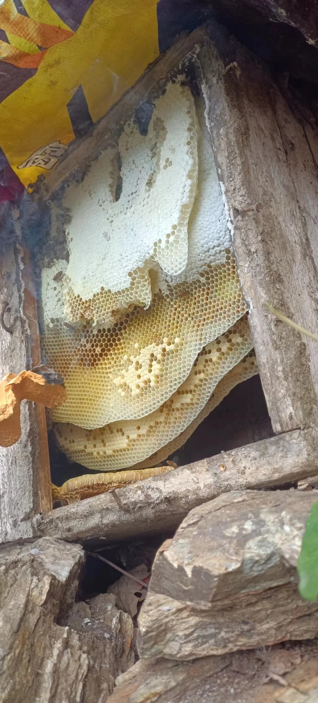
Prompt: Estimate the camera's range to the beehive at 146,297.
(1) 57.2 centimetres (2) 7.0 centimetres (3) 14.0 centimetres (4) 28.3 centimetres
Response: 1

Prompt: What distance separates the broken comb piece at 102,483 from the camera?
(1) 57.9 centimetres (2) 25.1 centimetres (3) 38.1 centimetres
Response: 1

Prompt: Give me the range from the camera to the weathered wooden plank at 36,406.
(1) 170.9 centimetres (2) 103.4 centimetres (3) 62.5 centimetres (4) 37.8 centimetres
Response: 3

